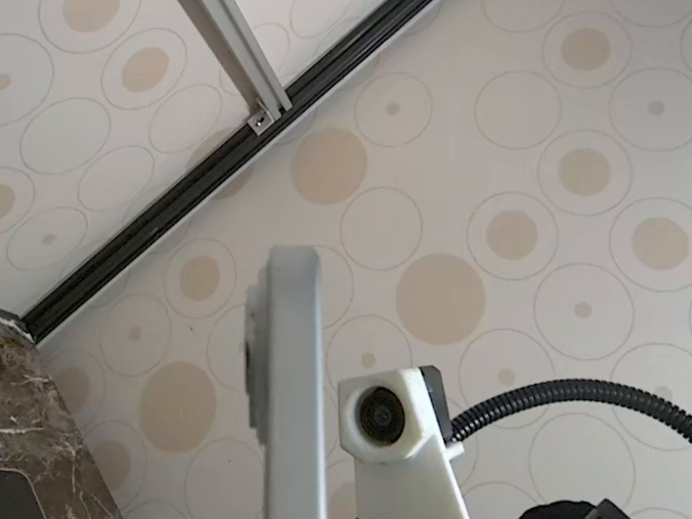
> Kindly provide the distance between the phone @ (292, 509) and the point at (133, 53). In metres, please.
about 0.693 meters
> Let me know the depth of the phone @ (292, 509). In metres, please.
about 0.086 meters
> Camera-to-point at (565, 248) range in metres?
about 0.815 meters
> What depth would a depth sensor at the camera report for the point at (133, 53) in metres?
about 0.700 meters
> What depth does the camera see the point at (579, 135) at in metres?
about 0.842 meters
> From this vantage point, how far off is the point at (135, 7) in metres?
about 0.660 meters
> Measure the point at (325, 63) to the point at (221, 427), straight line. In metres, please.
about 0.451 meters
